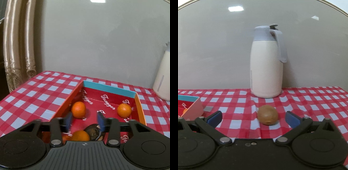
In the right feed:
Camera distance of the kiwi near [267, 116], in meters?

I'd estimate 0.219m.

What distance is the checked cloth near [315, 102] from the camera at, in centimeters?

Depth: 32.8cm.

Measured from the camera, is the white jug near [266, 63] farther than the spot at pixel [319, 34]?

no

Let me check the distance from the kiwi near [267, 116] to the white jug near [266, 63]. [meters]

They're about 0.171m apart.

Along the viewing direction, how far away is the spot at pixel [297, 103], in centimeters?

31.8cm or so.

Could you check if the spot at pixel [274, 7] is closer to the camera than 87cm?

yes

